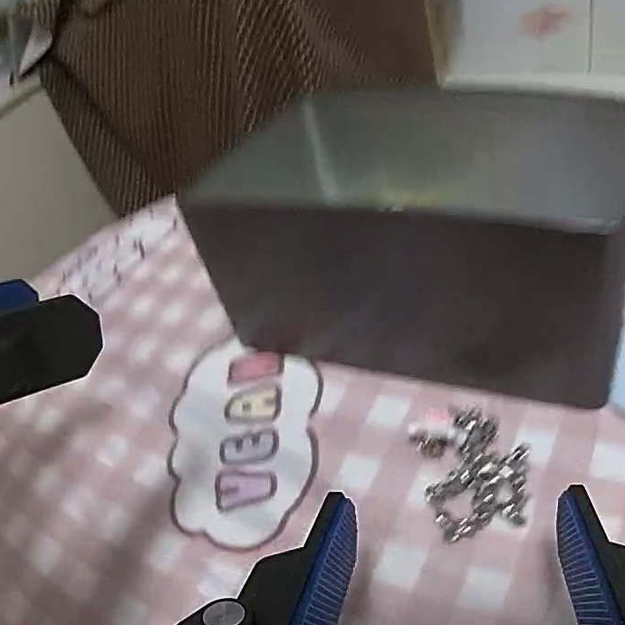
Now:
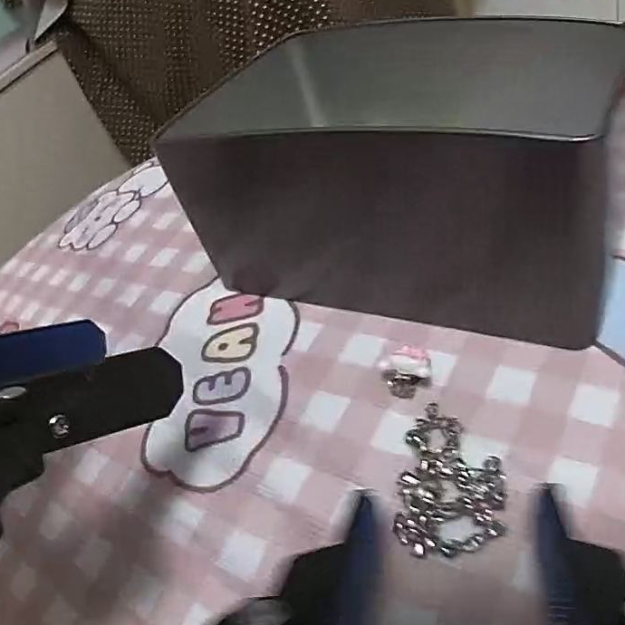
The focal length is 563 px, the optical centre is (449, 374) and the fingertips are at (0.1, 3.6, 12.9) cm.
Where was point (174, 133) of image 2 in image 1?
[195, 196]
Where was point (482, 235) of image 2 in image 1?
[502, 306]
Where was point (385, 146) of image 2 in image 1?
[406, 222]
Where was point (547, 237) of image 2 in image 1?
[566, 312]
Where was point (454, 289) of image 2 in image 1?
[474, 354]
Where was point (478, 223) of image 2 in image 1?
[498, 295]
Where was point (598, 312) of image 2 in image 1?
[610, 376]
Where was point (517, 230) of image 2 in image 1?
[536, 304]
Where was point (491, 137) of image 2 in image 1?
[511, 219]
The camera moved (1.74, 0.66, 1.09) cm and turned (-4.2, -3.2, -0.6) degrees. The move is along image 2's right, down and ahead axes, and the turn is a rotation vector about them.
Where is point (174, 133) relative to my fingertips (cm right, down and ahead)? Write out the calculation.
Match in image 1: (195, 196)
Lens distortion: too large to triangulate
Depth ≈ 16.2 cm
Right of the camera ≈ -9.4 cm
Down from the camera ≈ -8.2 cm
From the fingertips = (right, down, depth) - fingertips = (-9.4, -8.2, 16.2) - (0.1, 3.6, 12.9) = (-9.5, -11.8, 3.3) cm
Would closing now pinch that exact spot? no
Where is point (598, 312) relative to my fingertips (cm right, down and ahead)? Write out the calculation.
Match in image 1: (610, 376)
Lens distortion: small
Without the rotation = (610, 376) rotated by (4.2, 3.2, 0.6) degrees = (645, 336)
Parallax in x = 645 - 598 = 47 px
Pixels from centre = 645 - 449 = 196 px
Depth = (focal length · move right - pixels from centre · move ahead) / parallax = (563 · 1.74 - 196 · 1.09) / 47 = (979.62 - 213.64) / 47 = 765.98 / 47 = 16.3 cm
Right of the camera = (x - centre x) · depth / focal length = (598 - 449) · 16.3 / 563 = 4.3 cm
Down from the camera = (y - centre y) · depth / focal length = (312 - 374) · 16.3 / 563 = -1.8 cm
From the fingertips = (right, down, depth) - fingertips = (4.3, -1.8, 16.3) - (0.1, 3.6, 12.9) = (4.2, -5.4, 3.4) cm
Would closing now pinch that exact spot? no
